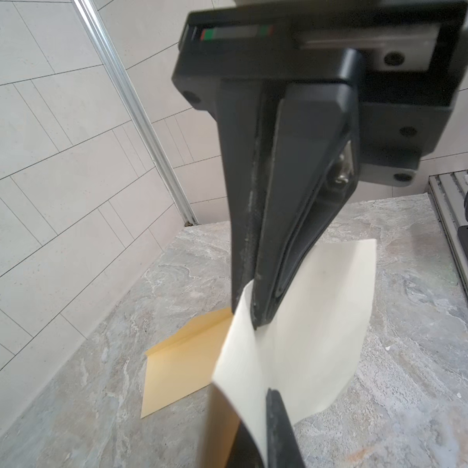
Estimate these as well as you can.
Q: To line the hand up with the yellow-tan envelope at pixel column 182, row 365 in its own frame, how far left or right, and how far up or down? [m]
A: 0.126 m left and 0.272 m down
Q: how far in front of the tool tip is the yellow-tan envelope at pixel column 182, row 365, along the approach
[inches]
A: 9.9 in
